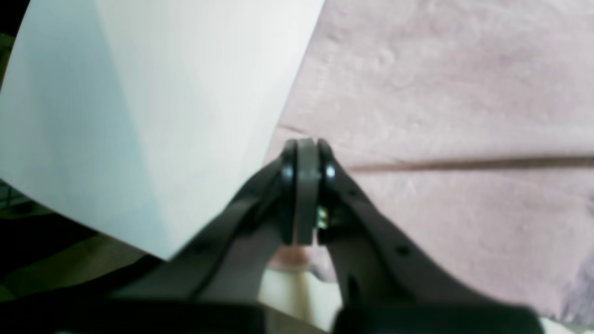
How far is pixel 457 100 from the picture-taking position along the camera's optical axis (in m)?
0.148

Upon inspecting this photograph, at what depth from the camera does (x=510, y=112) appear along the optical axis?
0.146m

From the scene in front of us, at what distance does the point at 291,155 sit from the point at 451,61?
4.56 inches

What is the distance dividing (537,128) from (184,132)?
0.216 metres

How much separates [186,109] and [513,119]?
7.87 inches

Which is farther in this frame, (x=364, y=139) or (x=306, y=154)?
(x=364, y=139)

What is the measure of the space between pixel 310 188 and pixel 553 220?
0.521 ft

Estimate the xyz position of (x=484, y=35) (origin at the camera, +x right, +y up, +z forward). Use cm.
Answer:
(10.4, 7.7, 14.3)

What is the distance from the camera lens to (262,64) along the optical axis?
15.7 cm

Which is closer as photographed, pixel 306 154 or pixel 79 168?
pixel 306 154

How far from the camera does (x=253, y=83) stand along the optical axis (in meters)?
0.158

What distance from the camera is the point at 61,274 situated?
1085 mm

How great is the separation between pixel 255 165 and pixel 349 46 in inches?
3.66

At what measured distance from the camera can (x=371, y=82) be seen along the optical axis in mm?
152

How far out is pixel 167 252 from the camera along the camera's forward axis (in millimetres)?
174

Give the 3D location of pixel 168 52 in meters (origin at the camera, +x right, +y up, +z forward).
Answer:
(-0.087, 0.076, 0.162)

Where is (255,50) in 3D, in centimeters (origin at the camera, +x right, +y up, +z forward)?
(-2.9, 7.4, 15.6)

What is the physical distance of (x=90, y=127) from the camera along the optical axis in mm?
173

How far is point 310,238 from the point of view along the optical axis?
0.347 feet

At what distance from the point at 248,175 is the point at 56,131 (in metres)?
0.143

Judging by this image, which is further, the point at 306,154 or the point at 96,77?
the point at 96,77
